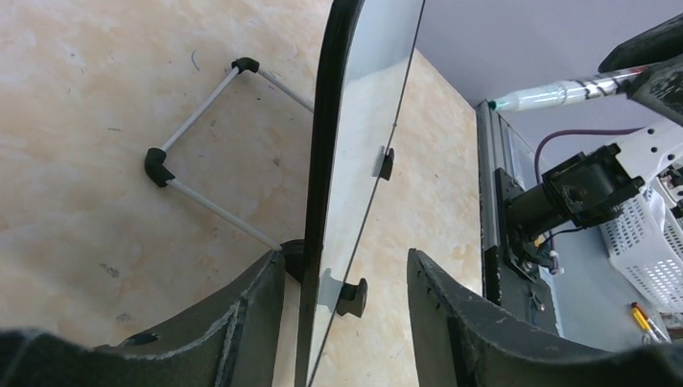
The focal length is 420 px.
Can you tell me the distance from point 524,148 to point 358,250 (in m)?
0.610

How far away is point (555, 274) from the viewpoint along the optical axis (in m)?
0.594

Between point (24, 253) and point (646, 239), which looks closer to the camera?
point (24, 253)

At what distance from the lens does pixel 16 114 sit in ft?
0.718

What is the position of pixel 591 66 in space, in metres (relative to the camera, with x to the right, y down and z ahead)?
(0.441, -0.223, 0.727)

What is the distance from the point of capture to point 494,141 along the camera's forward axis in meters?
0.721

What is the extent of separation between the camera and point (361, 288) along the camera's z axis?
27.2 cm

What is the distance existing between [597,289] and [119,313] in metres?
0.736

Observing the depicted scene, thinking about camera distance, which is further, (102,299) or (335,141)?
(102,299)

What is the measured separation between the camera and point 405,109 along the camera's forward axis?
550 mm

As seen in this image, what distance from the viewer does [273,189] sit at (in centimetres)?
31.5

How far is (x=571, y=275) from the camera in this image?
2.109 ft

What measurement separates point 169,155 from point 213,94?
72mm

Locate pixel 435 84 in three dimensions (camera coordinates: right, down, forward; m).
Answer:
(0.154, -0.178, 0.679)

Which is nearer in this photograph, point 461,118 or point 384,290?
point 384,290

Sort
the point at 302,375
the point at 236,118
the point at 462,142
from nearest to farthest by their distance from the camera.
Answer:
1. the point at 302,375
2. the point at 236,118
3. the point at 462,142

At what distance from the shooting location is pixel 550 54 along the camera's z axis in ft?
2.389

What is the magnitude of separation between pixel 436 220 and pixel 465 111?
12.54 inches

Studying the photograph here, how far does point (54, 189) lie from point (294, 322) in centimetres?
15.5

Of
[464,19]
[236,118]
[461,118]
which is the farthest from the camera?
[464,19]

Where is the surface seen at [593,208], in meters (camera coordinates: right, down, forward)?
(0.303, 0.018, 0.491)

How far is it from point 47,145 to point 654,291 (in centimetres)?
104.1

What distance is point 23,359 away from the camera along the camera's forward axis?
0.106 feet
